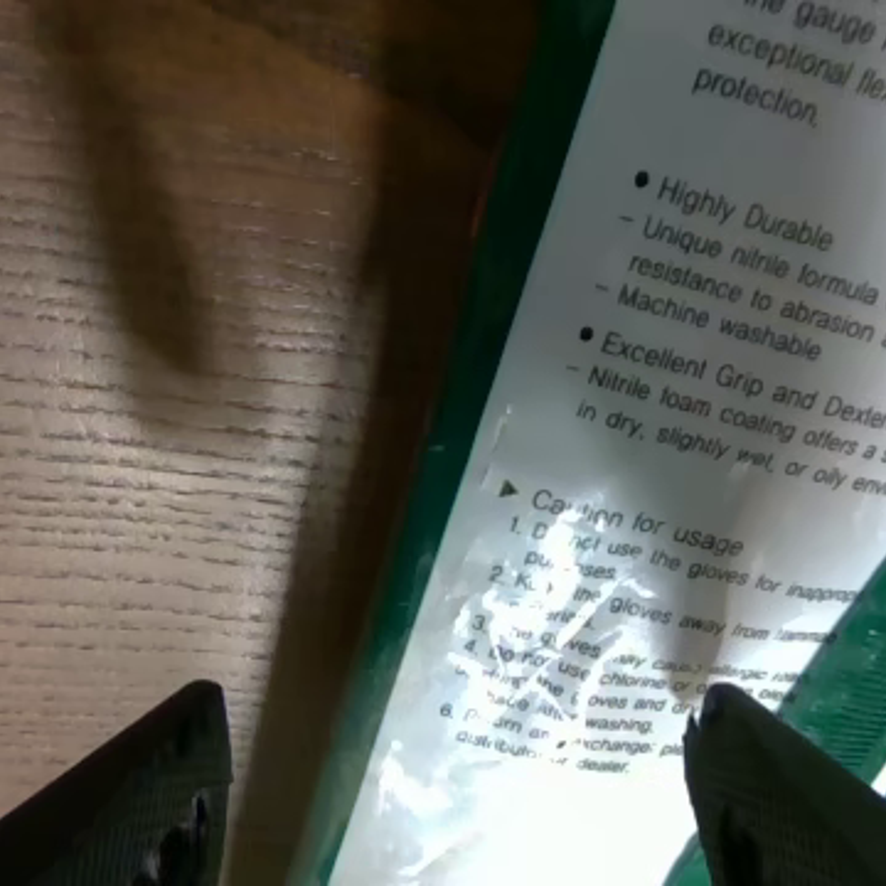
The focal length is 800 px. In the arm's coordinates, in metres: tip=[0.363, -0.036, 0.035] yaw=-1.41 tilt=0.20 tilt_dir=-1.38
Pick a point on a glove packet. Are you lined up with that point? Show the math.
Glove packet: at (510, 650)
Where the gripper would land: (422, 637)
Error right in the picture ≈ 0.012 m
Error up in the picture ≈ -0.002 m
Picture right, in the arm's axes = (cos(yaw), sin(yaw)) = (cos(-1.41), sin(-1.41)) = (0.160, -0.987)
Picture up, in the arm's axes = (-sin(yaw), cos(yaw)) = (0.987, 0.160)
Move = error right × picture right + error up × picture up = 0.012 × (0.160, -0.987) + (-0.002) × (0.987, 0.160) = (0.000, -0.012) m
New position = tip + move = (0.363, -0.036) + (0.000, -0.012) = (0.363, -0.048) m
Distance to move = √(0.000² + (-0.012)²) = 0.012 m
Lined up (within 0.02 m)? 0.012 < 0.02, so yes
